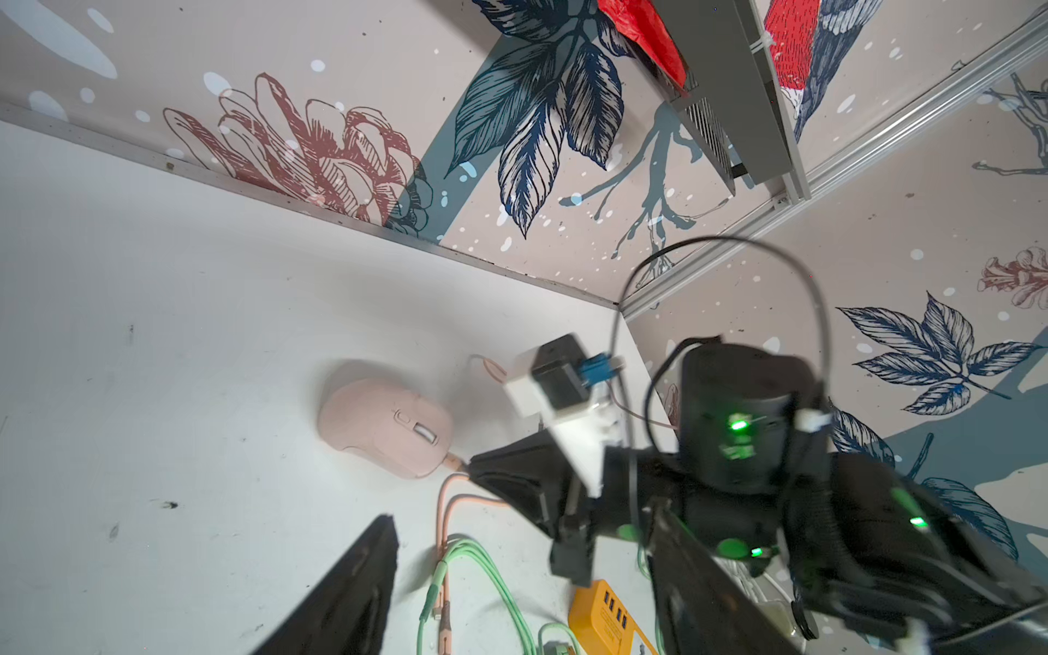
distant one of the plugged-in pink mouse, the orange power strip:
the orange power strip
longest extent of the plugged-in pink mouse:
10 cm
